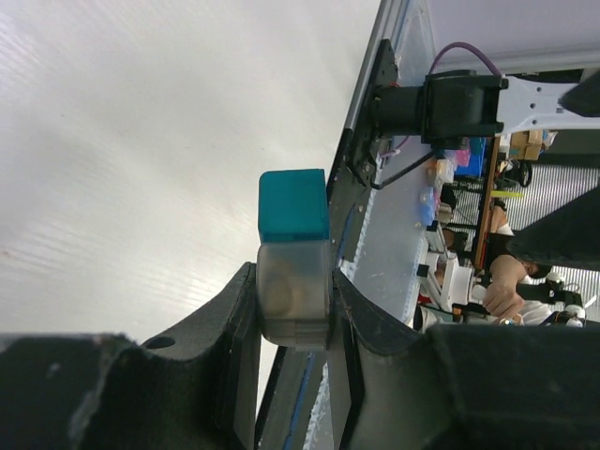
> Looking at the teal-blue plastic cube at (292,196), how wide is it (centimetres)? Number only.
2.3
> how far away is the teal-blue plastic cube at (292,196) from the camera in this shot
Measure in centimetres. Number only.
12.4
